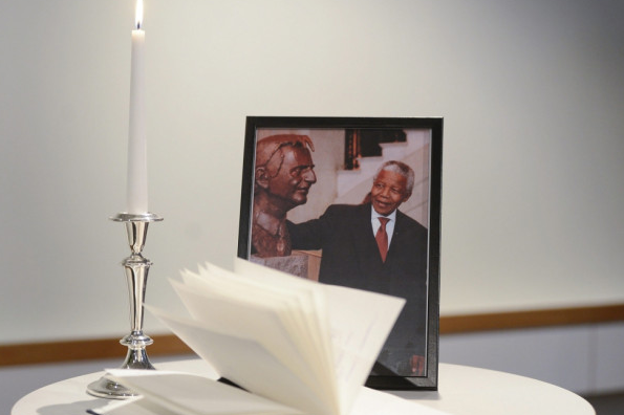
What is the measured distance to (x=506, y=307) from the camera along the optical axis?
1813 mm

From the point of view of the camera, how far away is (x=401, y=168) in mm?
1045

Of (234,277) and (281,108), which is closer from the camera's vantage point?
(234,277)

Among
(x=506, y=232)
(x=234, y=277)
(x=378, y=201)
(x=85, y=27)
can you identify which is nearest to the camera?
(x=234, y=277)

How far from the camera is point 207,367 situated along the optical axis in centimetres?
113

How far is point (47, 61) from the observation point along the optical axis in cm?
146

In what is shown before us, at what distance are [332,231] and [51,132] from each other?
2.08ft

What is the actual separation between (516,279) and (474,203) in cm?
18

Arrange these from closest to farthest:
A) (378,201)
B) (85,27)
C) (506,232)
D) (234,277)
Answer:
(234,277) → (378,201) → (85,27) → (506,232)

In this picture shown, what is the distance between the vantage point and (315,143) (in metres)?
1.07

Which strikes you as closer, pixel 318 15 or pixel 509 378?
pixel 509 378

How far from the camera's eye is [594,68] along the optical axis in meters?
1.87

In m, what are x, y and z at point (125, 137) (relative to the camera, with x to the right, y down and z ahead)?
(-0.31, -0.12, 1.51)

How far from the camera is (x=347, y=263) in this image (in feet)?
3.37

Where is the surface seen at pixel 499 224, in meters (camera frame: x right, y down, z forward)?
(0.38, 0.03, 1.80)

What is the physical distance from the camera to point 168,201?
1.54 m

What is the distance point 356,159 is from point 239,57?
23.1 inches

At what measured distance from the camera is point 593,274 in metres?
1.90

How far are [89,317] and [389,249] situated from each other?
0.67 m

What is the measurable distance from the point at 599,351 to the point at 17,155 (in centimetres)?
124

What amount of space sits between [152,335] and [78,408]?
1.94 feet

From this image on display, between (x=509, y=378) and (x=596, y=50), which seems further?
(x=596, y=50)

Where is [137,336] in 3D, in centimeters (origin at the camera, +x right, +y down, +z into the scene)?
(-19, 14, 100)
